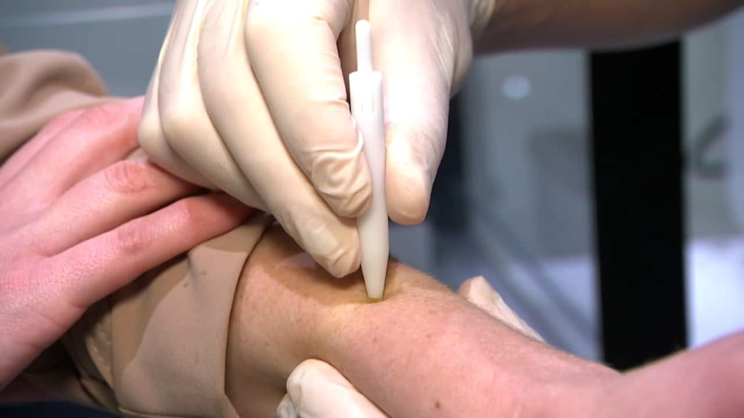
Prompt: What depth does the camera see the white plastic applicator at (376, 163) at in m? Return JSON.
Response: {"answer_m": 0.471}

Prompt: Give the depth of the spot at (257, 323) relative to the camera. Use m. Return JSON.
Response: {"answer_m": 0.520}

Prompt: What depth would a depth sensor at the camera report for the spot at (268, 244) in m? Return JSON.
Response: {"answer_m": 0.551}

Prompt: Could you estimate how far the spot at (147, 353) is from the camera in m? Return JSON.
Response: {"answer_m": 0.530}

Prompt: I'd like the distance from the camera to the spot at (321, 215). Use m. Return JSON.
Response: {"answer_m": 0.484}

